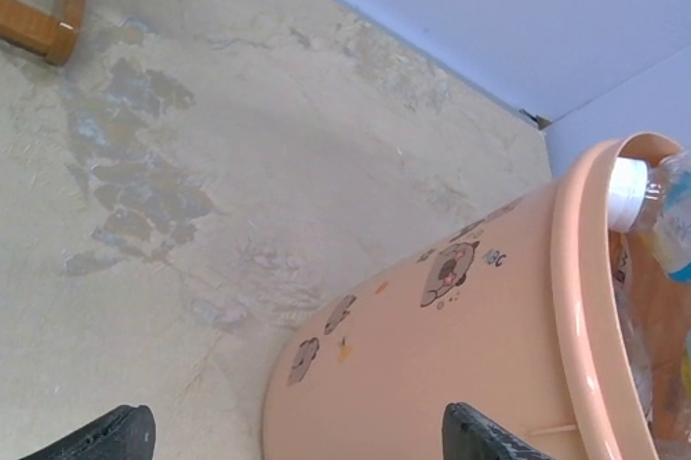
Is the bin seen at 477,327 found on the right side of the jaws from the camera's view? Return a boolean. true
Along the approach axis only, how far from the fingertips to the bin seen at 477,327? 7.9 centimeters from the fingertips.
